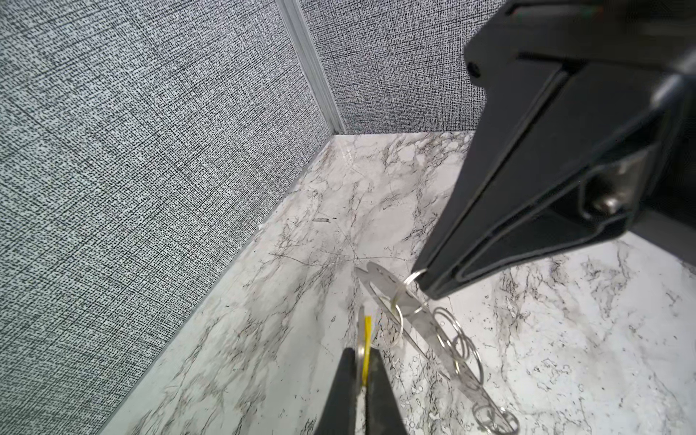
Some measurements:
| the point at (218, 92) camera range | 49.1cm |
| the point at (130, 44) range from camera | 37.5cm |
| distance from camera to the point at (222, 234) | 53.4cm |
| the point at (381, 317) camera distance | 34.1cm |
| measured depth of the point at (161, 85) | 41.4cm |
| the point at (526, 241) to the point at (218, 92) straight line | 58.7cm |
